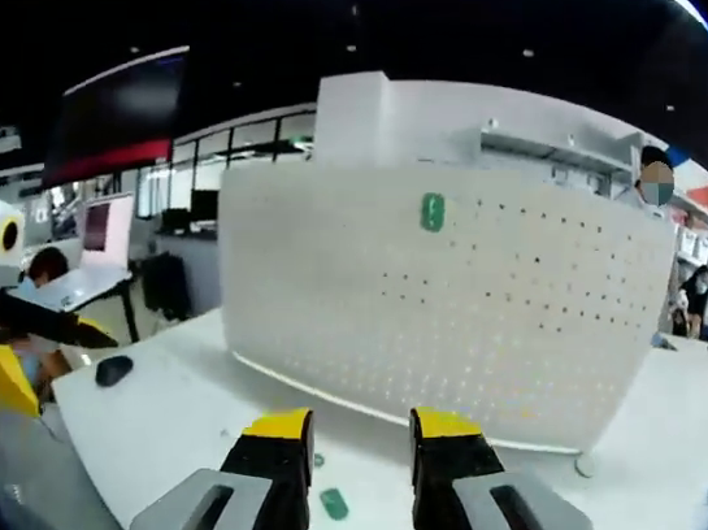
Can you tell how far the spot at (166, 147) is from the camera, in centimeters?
approx. 52 cm
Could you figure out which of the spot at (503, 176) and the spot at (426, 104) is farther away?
the spot at (426, 104)
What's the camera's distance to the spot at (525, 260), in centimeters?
approx. 27 cm
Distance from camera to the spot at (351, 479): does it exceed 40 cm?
nope
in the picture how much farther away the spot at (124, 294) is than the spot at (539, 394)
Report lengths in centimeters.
approx. 43 cm
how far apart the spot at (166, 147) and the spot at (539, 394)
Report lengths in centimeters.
approx. 89 cm
